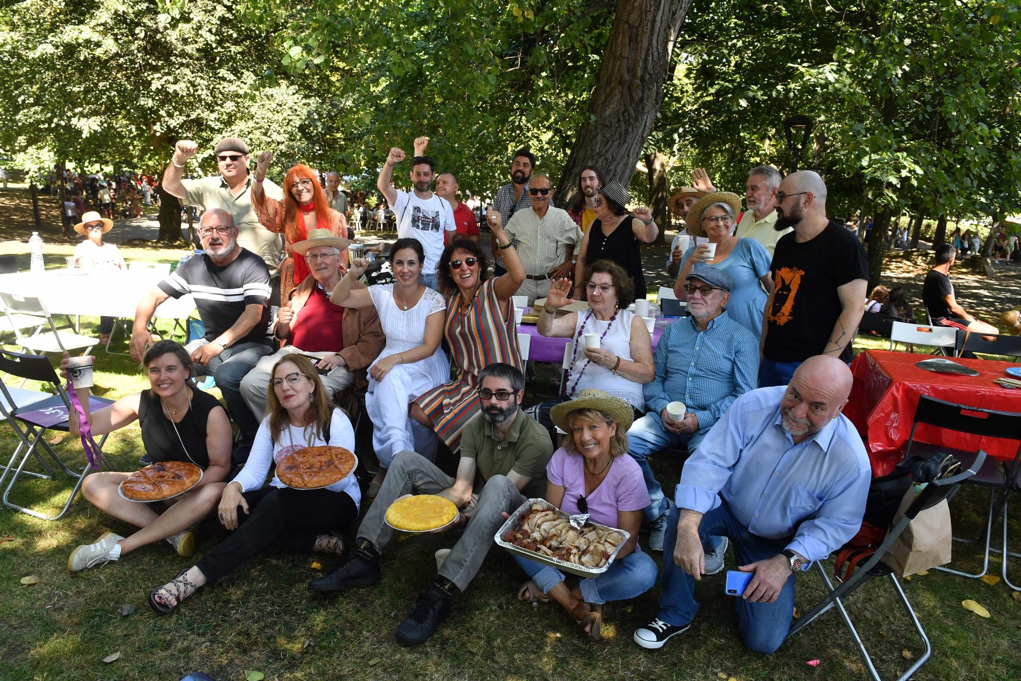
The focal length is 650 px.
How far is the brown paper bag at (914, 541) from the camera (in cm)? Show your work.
Endpoints: (911, 485), (911, 574)
Physical size ≈ 36.8 cm
Size in pixels = 574 - 485 = 89 px
Distance = focal length * physical size / size in pixels = 650 * 36.8 / 89 = 268.8 cm
